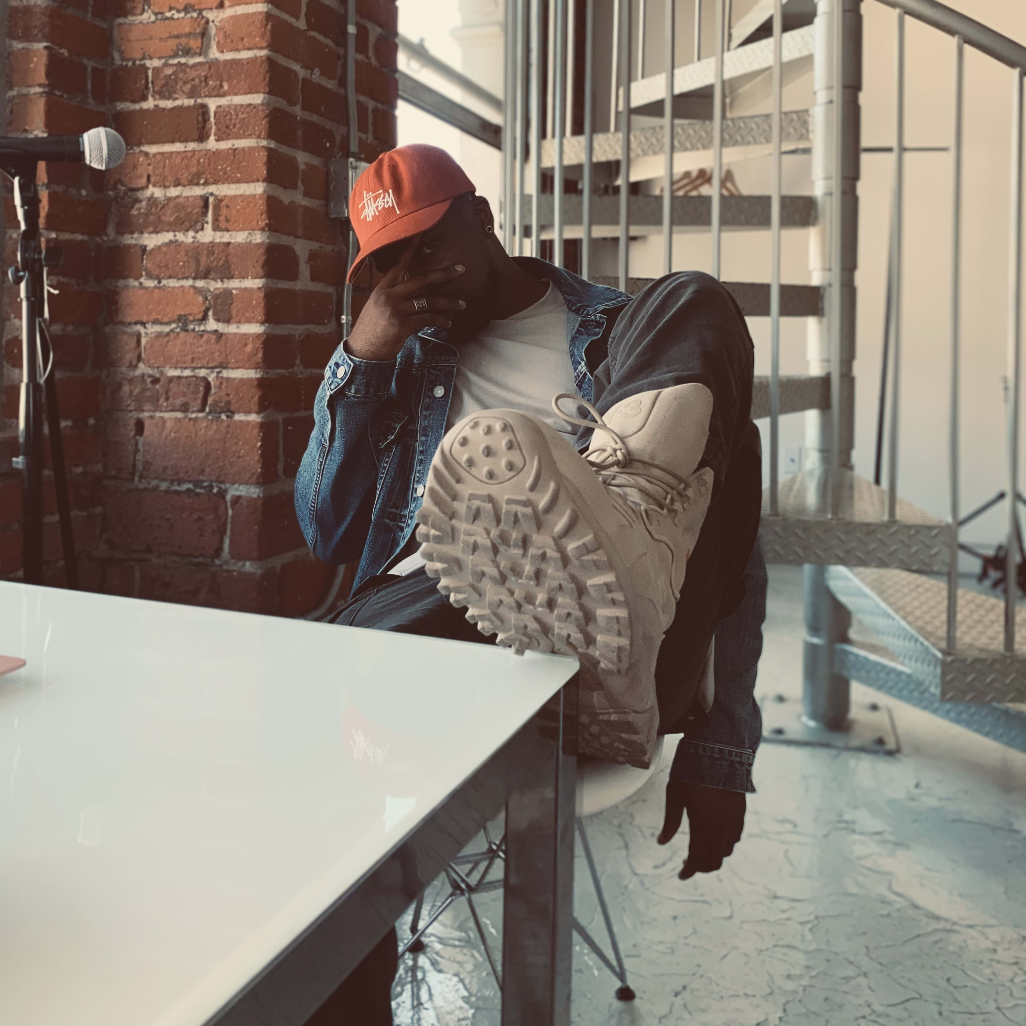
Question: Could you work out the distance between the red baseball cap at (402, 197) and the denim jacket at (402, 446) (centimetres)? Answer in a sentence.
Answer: A straight line from the red baseball cap at (402, 197) to the denim jacket at (402, 446) would be 38cm long.

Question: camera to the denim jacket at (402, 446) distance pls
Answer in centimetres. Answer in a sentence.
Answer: Judging by eye, the denim jacket at (402, 446) is 229cm from the camera.

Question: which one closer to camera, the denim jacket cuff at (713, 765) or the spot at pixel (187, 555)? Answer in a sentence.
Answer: For the denim jacket cuff at (713, 765) versus the spot at pixel (187, 555), closer to the camera is the denim jacket cuff at (713, 765).

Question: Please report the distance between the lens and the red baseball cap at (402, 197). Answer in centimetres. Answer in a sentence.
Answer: Seen from the camera, the red baseball cap at (402, 197) lies at a depth of 212cm.

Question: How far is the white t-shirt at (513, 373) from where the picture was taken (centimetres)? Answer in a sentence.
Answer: The image puts the white t-shirt at (513, 373) at a depth of 230cm.

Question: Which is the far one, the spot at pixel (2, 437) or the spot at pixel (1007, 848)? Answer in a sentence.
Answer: In this photo, of the spot at pixel (2, 437) and the spot at pixel (1007, 848), the more distant one is the spot at pixel (1007, 848).

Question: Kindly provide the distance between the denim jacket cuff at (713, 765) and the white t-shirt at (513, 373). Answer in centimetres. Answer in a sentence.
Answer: A straight line from the denim jacket cuff at (713, 765) to the white t-shirt at (513, 373) would be 67cm long.

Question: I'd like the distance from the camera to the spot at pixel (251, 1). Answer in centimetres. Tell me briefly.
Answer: The depth at the spot at pixel (251, 1) is 252cm.

